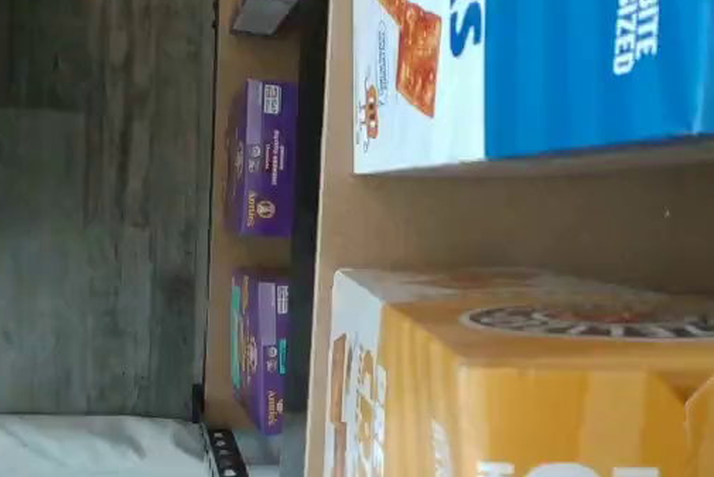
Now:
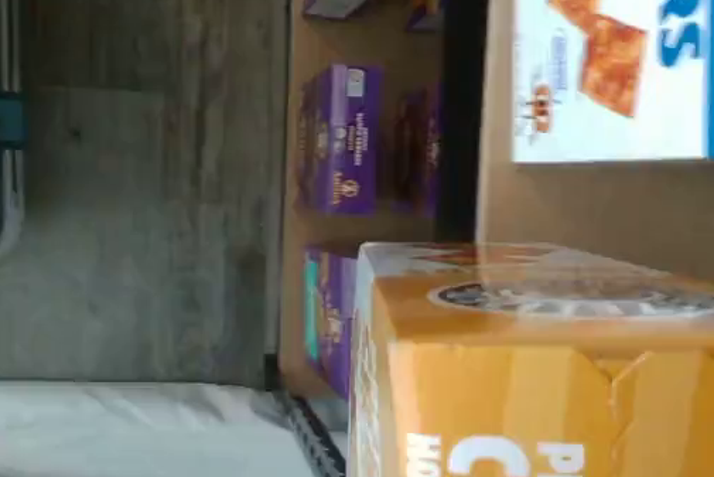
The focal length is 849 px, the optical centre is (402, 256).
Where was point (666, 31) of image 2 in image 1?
[455, 15]
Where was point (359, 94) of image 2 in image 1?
[275, 110]
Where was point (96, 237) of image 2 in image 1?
[13, 262]
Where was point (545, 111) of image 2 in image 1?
[373, 114]
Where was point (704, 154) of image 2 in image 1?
[485, 156]
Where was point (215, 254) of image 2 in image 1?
[140, 279]
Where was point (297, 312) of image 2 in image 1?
[224, 340]
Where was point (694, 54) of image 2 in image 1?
[476, 40]
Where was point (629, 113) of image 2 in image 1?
[431, 112]
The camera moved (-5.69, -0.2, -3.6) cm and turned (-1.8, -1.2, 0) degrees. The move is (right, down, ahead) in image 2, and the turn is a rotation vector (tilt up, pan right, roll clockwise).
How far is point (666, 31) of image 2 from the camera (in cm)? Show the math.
In image 1: (455, 15)
Lens distortion: small
With the camera's turn undone = (455, 15) rotated by (1.8, 1.2, 0) degrees = (473, -14)
Disparity in x = 473 - 666 = -193 px
Pixels from centre = 473 - 402 = 71 px
Depth = (focal length × move right - pixels from centre × move ahead) / disparity = (849 × (-5.69) - 71 × (-3.6)) / (-193) = (-4830.81 - (-255.6)) / (-193) = -4575.21 / (-193) = 23.7 cm
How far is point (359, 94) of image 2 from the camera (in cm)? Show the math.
In image 1: (275, 110)
Lens distortion: small
With the camera's turn undone = (275, 110) rotated by (1.8, 1.2, 0) degrees = (292, 83)
Disparity in x = 292 - 359 = -67 px
Pixels from centre = 292 - 402 = -110 px
Depth = (focal length × move right - pixels from centre × move ahead) / disparity = (849 × (-5.69) - (-110) × (-3.6)) / (-67) = (-4830.81 - 396) / (-67) = -5226.81 / (-67) = 78.0 cm
